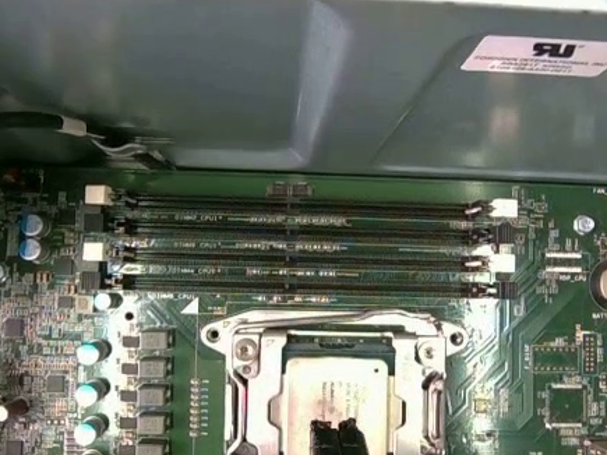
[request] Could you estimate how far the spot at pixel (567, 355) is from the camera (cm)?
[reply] 21.9 cm
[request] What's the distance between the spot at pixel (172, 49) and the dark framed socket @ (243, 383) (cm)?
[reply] 12.9 cm
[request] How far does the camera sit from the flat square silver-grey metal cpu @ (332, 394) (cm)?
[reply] 20.5 cm
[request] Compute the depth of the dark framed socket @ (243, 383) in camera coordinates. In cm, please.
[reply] 20.7 cm
